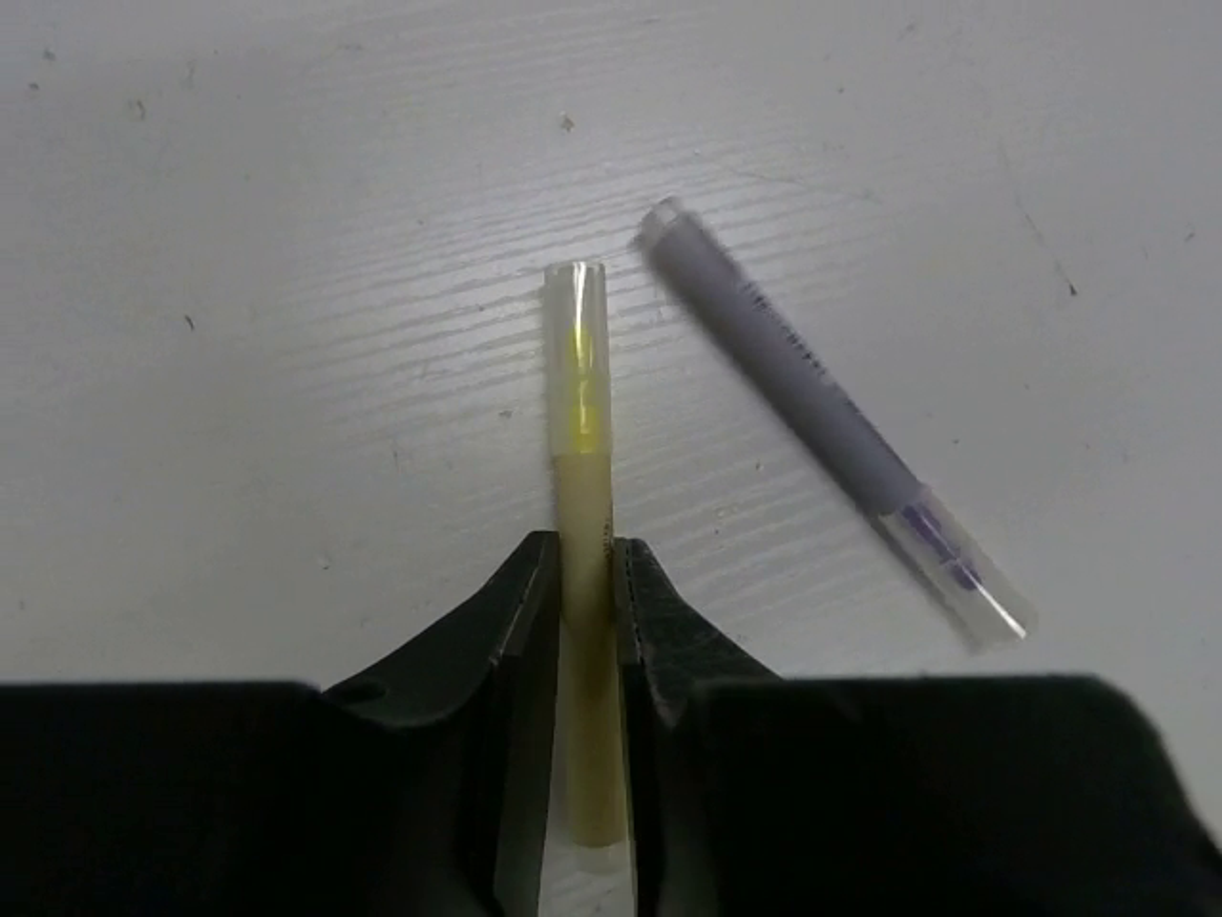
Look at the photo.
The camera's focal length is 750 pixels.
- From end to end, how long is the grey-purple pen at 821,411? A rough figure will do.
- About 12 cm.
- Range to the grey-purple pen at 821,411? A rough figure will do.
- About 16 cm.
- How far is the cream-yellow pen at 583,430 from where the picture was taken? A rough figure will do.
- About 15 cm.
